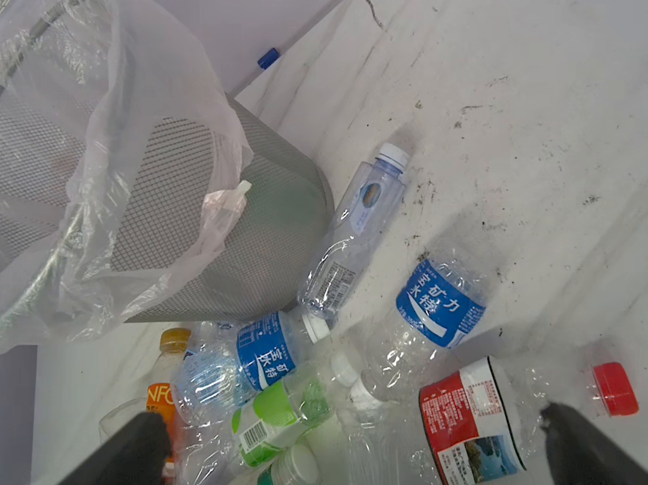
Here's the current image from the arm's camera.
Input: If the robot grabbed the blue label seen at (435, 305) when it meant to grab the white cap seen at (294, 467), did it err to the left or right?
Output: right
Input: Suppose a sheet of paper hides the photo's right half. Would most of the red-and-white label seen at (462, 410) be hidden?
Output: yes
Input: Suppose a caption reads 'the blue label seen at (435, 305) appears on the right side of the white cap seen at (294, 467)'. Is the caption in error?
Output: no
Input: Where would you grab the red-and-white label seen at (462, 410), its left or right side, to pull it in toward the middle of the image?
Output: left
